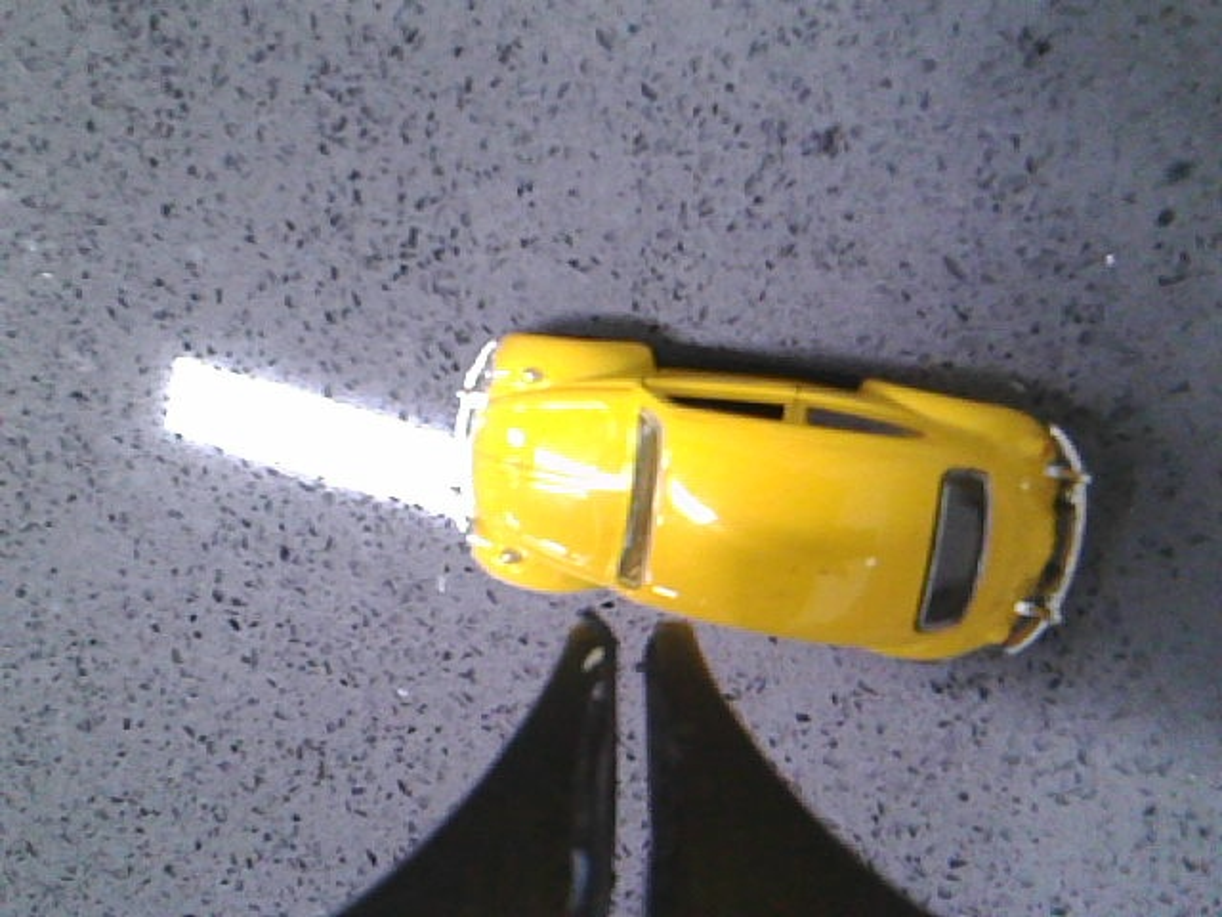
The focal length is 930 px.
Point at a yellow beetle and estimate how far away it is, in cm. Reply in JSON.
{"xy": [884, 516], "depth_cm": 14.5}
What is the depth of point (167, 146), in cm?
19.4
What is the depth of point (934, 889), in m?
0.189
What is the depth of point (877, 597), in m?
0.148
